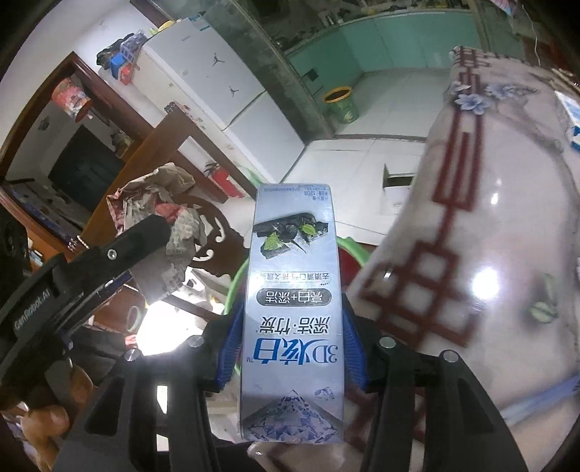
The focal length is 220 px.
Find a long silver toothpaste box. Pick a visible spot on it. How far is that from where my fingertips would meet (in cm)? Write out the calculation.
Where the fingertips would meet: pixel (292, 306), depth ~ 12.9 cm
Long silver toothpaste box: pixel (294, 261), depth ~ 11.4 cm
Forward = object depth - fingertip depth = 11.4 - 12.9 = -1.5 cm
Right of the fingertips ~ 0.1 cm
Down from the fingertips ~ -2.8 cm
Distance = sqrt(forward**2 + right**2 + down**2) = sqrt((-1.5)**2 + 0.1**2 + (-2.8)**2) = 3.2 cm
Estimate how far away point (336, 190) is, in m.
1.31
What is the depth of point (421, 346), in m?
0.12
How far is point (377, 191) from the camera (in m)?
1.14
